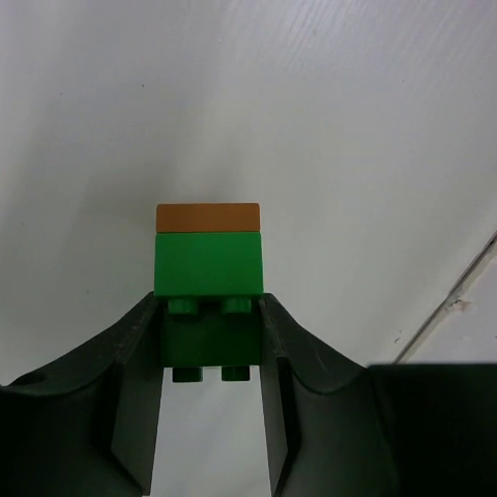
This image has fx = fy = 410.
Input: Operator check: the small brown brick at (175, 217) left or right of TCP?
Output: left
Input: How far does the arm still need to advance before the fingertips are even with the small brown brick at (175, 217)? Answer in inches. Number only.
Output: 0.3
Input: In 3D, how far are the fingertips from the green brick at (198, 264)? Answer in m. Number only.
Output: 0.029
